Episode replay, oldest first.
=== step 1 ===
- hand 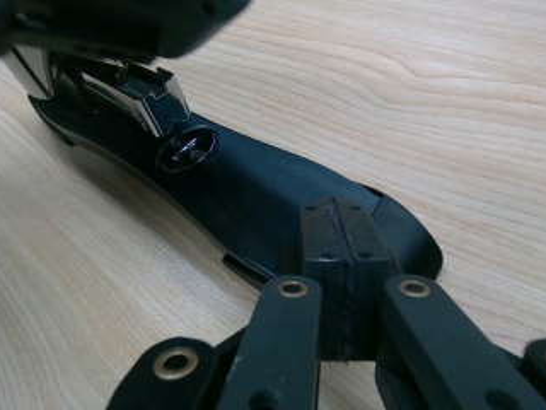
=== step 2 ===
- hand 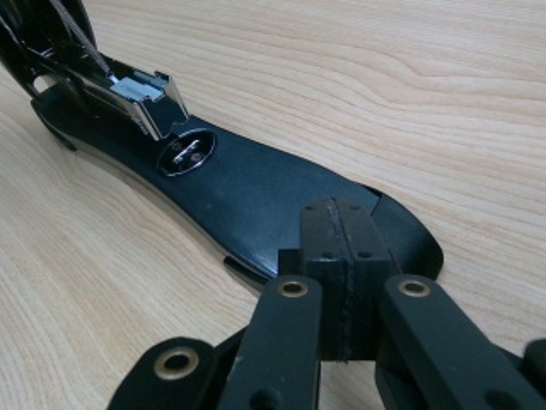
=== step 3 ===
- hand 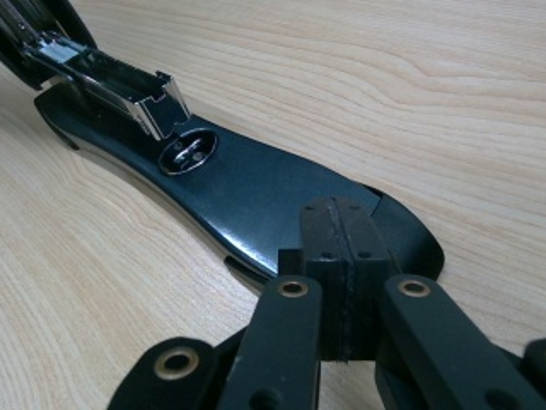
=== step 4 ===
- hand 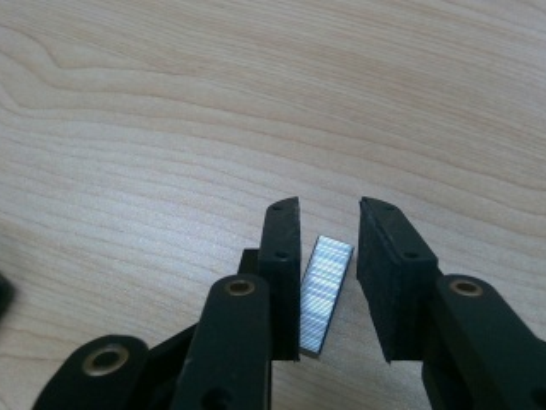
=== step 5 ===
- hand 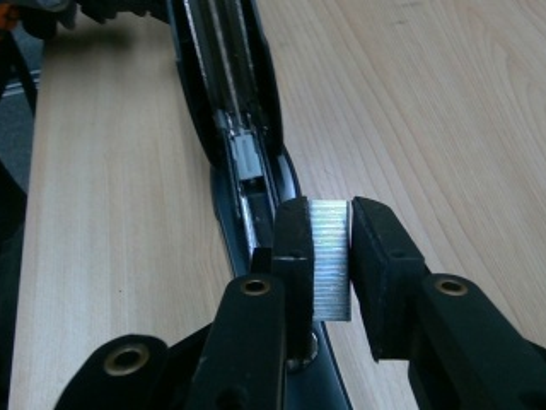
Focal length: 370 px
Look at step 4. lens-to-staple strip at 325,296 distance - 11.5cm.
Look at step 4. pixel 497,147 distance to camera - 13.7cm.
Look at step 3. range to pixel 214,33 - 26.7cm.
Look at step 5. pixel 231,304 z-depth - 6.6cm.
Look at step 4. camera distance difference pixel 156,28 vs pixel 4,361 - 5.3cm.
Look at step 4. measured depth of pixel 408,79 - 15.4cm.
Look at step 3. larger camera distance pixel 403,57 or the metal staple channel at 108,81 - Pixel 403,57.
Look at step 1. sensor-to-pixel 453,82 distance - 17.4cm.
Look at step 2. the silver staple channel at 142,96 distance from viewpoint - 14.1cm.
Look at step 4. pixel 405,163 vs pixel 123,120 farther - Pixel 123,120.
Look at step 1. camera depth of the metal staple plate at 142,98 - 13.6cm.
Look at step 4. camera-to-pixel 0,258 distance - 14.5cm.
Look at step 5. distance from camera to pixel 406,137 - 24.7cm.
